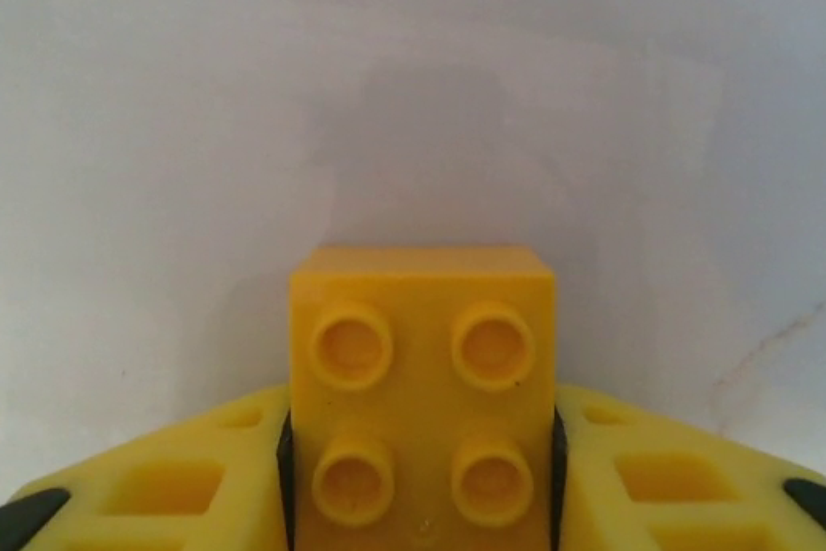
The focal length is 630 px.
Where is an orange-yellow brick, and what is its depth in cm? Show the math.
Position in the image: (422, 369)
Edge pixels: (291, 408), (553, 408)
Size in the image = 553 - 291 = 262 px
Real size ~ 3.0 cm
Distance = focal length * real size / size in the image = 630 * 3.0 / 262 = 7.2 cm
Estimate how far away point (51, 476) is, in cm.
6.5
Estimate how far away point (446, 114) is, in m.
0.090
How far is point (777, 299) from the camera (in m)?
0.093
